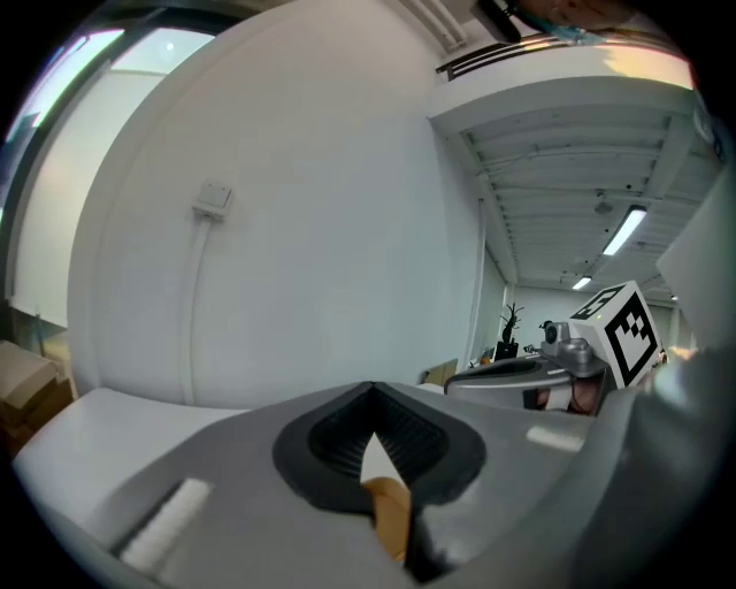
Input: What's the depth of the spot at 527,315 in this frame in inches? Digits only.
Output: 161.2
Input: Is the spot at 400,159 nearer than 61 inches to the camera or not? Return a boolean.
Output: True
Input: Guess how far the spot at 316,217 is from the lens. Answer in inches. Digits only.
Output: 19.0
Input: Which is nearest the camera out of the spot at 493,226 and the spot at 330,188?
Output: spot at 330,188
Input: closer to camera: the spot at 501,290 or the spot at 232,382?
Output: spot at 232,382
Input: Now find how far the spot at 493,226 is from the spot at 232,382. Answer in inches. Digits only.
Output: 112.6
